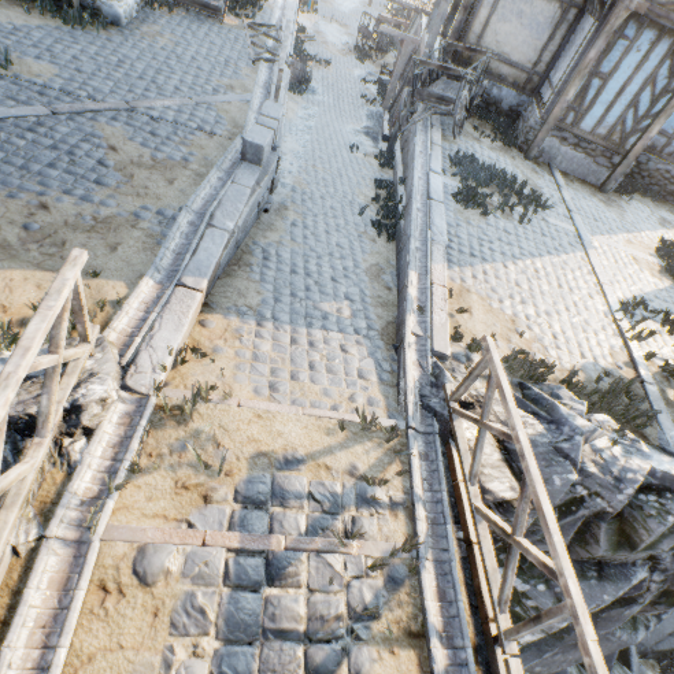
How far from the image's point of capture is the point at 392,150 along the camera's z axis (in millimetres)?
16950

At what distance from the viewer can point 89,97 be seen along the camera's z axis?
861 centimetres

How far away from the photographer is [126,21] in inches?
451

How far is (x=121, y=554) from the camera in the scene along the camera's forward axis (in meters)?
3.60

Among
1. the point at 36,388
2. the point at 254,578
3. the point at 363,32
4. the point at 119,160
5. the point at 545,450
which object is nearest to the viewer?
the point at 254,578

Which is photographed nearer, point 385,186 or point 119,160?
point 119,160

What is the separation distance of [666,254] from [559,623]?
9.84 metres

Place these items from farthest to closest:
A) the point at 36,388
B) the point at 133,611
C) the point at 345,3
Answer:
the point at 345,3
the point at 36,388
the point at 133,611

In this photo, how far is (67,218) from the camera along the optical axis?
20.6 ft

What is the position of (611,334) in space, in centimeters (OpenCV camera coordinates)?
(531, -2, 842)

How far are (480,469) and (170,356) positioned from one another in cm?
390

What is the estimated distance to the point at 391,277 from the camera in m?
8.71

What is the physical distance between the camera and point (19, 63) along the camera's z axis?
8.69 metres

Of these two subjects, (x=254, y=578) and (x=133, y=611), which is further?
(x=254, y=578)

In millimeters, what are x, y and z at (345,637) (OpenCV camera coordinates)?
(79, 2610, 3633)

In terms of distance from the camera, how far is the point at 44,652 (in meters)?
3.03

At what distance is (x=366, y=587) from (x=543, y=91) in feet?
52.1

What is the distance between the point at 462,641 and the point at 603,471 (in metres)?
3.38

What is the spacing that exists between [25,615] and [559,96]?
15.5 m

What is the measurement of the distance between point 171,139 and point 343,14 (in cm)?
3184

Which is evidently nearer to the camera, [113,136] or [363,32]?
[113,136]

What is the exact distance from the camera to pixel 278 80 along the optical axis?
965 cm

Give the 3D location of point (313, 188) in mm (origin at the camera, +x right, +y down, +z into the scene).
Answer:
(-605, -3769, 11522)
